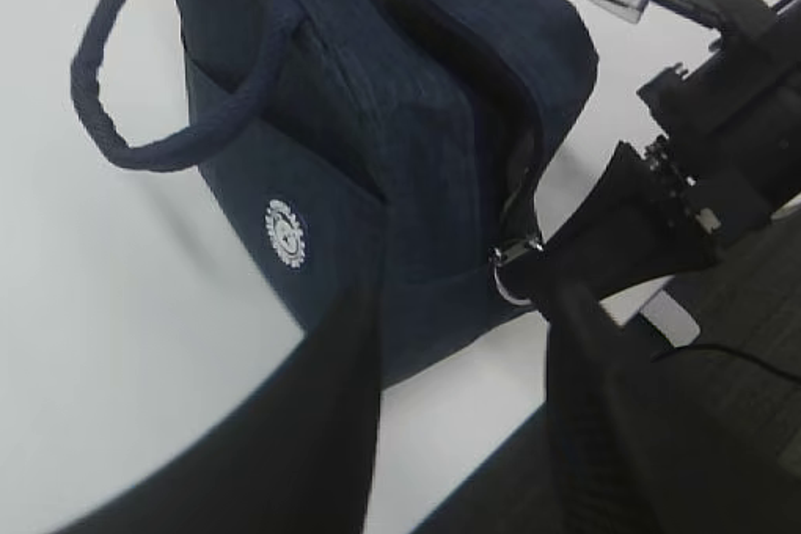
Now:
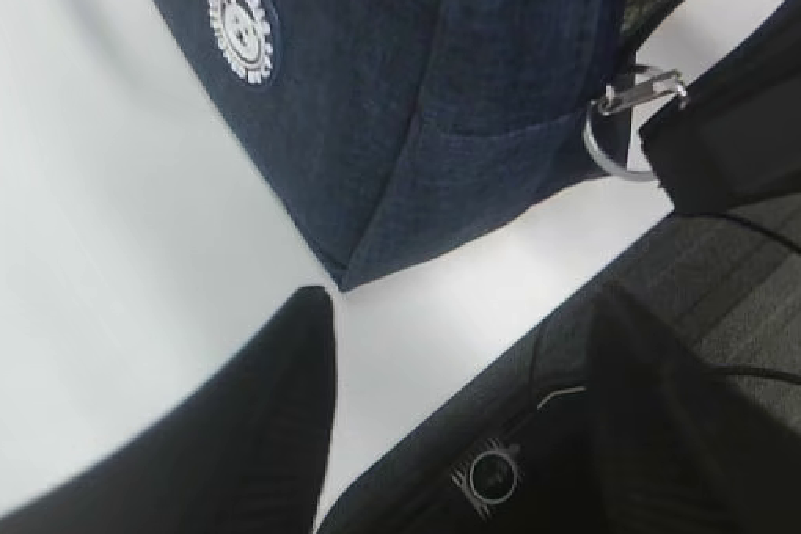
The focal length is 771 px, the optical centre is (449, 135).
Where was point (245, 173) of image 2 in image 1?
[296, 324]
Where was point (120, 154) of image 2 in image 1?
[210, 319]
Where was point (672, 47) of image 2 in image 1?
hidden
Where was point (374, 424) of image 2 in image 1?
[399, 502]
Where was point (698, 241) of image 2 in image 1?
[737, 385]
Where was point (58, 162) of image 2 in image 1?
[169, 328]
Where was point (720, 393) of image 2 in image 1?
on the gripper
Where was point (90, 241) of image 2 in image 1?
[192, 381]
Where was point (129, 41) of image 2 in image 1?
[213, 240]
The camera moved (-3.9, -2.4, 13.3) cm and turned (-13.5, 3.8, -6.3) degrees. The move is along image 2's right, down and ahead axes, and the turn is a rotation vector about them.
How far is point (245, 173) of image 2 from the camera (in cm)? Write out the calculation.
Match in image 1: (296, 324)
Lens distortion: small
Corrected for the turn = (296, 324) rotated by (13.5, -3.8, 6.3) degrees = (237, 120)
Disparity in y = 120 - 173 = -53 px
Pixels from centre = 120 - 135 = -15 px
Depth = (focal length * move down - pixels from centre * move ahead) / disparity = (771 * (-2.4) - (-15) * 13.3) / (-53) = (-1850.4 - (-199.5)) / (-53) = -1650.9 / (-53) = 31.1 cm
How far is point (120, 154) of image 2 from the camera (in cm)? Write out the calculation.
Match in image 1: (210, 319)
Lens distortion: small
Corrected for the turn = (210, 319) rotated by (13.5, -3.8, 6.3) degrees = (150, 106)
Disparity in y = 106 - 154 = -48 px
Pixels from centre = 106 - 135 = -29 px
Depth = (focal length * move down - pixels from centre * move ahead) / disparity = (771 * (-2.4) - (-29) * 13.3) / (-48) = (-1850.4 - (-385.7)) / (-48) = -1464.7 / (-48) = 30.5 cm
